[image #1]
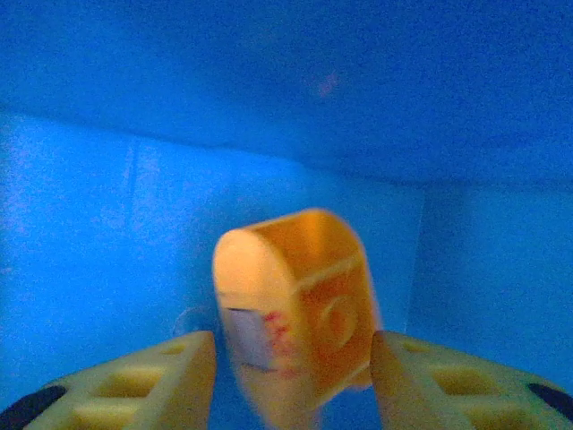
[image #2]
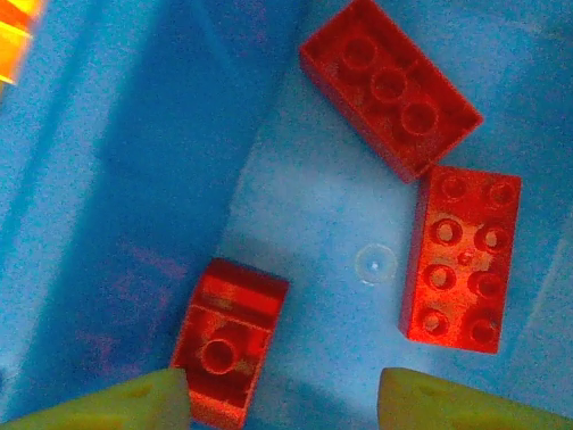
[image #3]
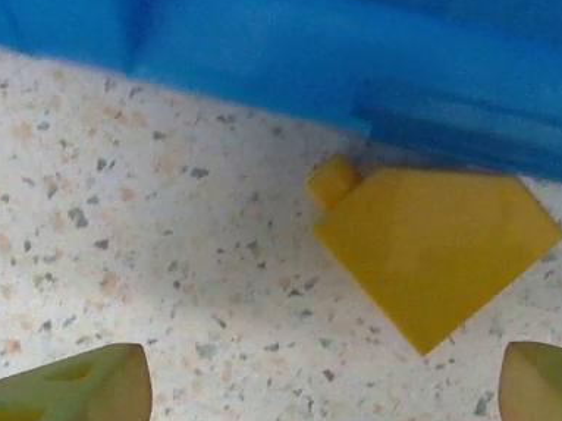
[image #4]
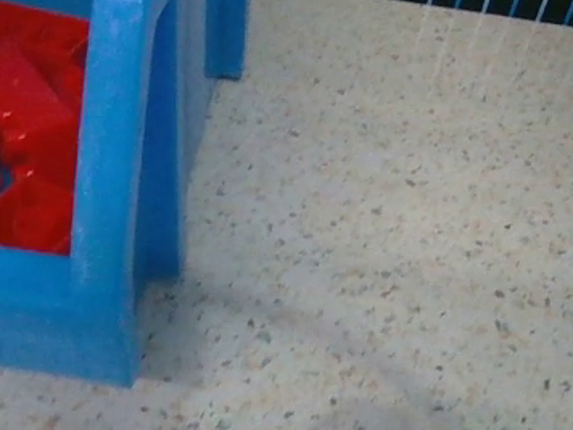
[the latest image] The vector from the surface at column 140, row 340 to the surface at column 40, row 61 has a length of fourteen centimetres.
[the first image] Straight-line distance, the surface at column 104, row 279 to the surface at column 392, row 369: nine centimetres.
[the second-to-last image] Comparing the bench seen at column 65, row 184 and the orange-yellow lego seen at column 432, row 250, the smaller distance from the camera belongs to the orange-yellow lego.
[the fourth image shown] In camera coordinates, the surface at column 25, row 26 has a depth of twenty-nine centimetres.
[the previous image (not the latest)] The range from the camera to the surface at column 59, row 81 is twelve centimetres.
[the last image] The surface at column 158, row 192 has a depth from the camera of nineteen centimetres.
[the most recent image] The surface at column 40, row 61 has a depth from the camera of twenty-eight centimetres.
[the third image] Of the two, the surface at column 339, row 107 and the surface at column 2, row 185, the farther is the surface at column 2, row 185.
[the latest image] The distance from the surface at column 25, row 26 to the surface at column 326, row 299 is nineteen centimetres.
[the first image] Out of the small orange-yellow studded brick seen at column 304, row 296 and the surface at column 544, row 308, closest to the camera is the small orange-yellow studded brick seen at column 304, row 296.
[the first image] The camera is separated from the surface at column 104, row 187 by ten centimetres.
